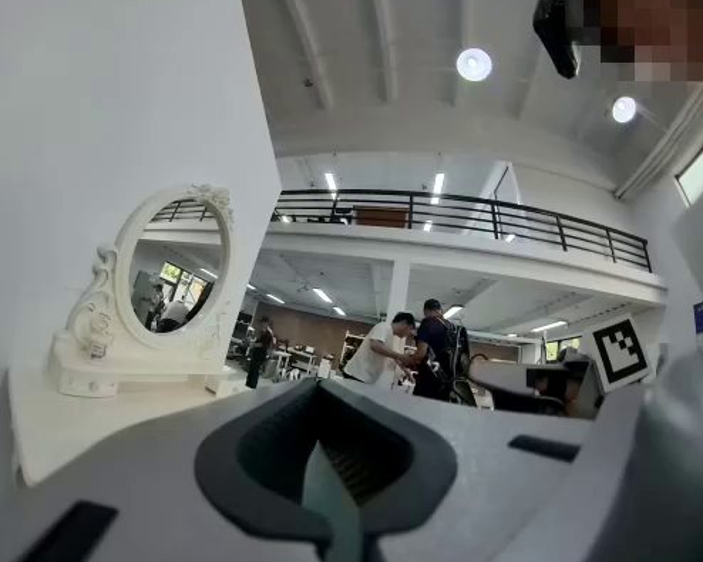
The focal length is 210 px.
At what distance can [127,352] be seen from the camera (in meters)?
0.447

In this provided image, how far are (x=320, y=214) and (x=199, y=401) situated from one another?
3.549 m

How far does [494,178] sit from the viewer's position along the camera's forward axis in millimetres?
4513

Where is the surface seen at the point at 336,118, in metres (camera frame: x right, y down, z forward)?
(-0.214, -3.387, 3.794)

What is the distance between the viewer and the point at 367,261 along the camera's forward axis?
3.163m

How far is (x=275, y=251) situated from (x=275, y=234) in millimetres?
299

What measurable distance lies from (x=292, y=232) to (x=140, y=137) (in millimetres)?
2988

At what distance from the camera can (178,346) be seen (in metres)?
0.655

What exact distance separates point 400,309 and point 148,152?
9.005 feet

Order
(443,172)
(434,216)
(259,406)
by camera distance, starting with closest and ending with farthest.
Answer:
1. (259,406)
2. (434,216)
3. (443,172)

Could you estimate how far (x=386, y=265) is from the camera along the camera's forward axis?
10.306 feet

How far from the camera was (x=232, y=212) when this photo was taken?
2.804 feet

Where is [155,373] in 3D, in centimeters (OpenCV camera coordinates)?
(-61.9, 31.2, 48.7)

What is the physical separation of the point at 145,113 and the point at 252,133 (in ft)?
2.107

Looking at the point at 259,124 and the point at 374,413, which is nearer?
the point at 374,413

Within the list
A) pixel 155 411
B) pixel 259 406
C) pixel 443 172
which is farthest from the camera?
pixel 443 172

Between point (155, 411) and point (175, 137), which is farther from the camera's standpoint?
point (175, 137)

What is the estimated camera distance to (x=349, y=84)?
3.281 metres

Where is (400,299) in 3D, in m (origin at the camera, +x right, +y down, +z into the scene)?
(0.642, 0.241, 2.786)

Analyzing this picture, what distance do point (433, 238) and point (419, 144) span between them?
244.2 centimetres

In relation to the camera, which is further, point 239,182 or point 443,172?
point 443,172

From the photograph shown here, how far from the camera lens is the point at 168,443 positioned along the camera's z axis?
0.040m

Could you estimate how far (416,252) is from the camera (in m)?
2.958
